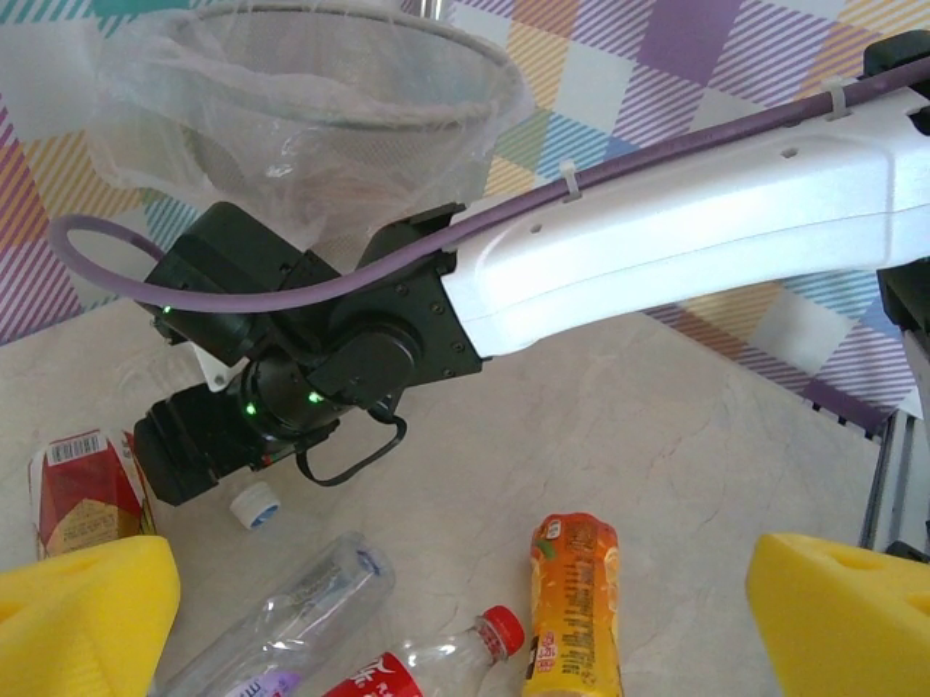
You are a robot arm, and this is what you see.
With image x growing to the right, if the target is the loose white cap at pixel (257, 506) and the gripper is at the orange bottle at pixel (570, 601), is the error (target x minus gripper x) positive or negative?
negative
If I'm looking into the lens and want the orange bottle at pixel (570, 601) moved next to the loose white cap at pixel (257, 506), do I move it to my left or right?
right
